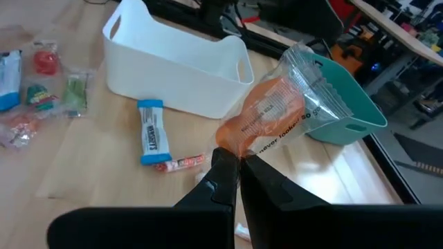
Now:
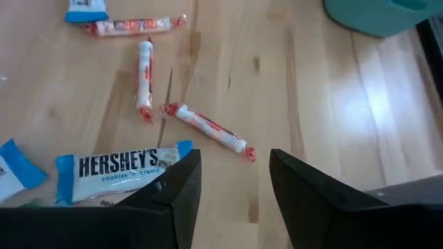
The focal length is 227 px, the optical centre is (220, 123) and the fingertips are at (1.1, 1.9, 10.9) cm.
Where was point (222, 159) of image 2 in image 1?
out of view
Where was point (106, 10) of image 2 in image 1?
[169, 152]
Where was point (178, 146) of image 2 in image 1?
out of view
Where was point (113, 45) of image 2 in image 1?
[175, 178]
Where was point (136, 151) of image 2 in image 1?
out of view
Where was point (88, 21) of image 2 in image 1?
[159, 162]
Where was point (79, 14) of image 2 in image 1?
[151, 157]
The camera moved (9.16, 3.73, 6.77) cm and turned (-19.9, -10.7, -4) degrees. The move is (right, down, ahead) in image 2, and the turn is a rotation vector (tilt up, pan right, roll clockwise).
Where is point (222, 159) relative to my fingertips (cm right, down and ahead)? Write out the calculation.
Match in image 1: out of view, so can't triangulate
Depth by eye: about 18.8 cm
Right of the camera = (x - centre x) * depth / focal length = (222 - 220) * 18.8 / 227 = 0.2 cm
Down from the camera = (y - centre y) * depth / focal length = (159 - 123) * 18.8 / 227 = 3.0 cm
Offset = (right, down, depth) - fingertips = (0.2, 3.0, 18.8) - (1.1, 1.9, 10.9) = (-0.9, 1.1, 7.9) cm
Between the fingers? no
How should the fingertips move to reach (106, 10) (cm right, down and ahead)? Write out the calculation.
Match in image 1: (169, 152)
Lens distortion: small
Without the rotation = (169, 152) rotated by (19.9, 10.7, 4) degrees = (213, 70)
Parallax in x = 213 - 106 = 107 px
Pixels from centre = 213 - 220 = -7 px
Depth = (focal length * move right - pixels from centre * move ahead) / parallax = (227 * 9.16 - (-7) * 6.77) / 107 = (2079.32 - (-47.39)) / 107 = 2126.71 / 107 = 19.9 cm
Right of the camera: about -10.2 cm
Down from the camera: about -10.0 cm
Offset = (right, down, depth) - fingertips = (-10.2, -10.0, 19.9) - (1.1, 1.9, 10.9) = (-11.3, -11.9, 9.0) cm
Between the fingers? no
